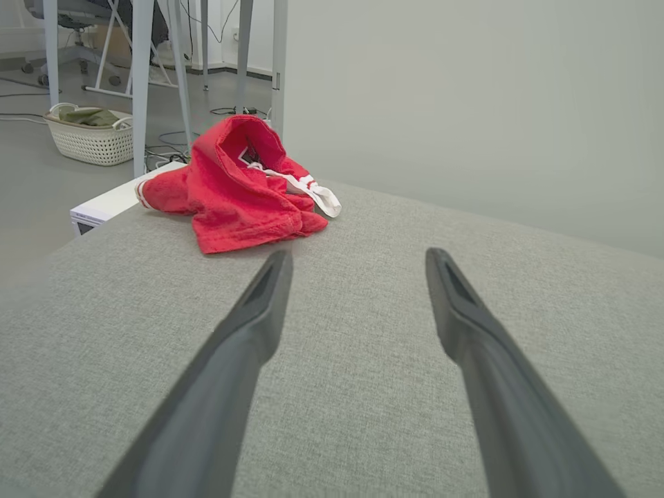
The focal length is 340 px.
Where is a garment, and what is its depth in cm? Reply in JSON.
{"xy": [250, 194], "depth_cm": 31.5}
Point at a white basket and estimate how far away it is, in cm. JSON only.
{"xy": [99, 146], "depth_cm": 114.7}
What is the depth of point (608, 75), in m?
0.530
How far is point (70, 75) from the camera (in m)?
2.185
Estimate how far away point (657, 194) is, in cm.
59.2
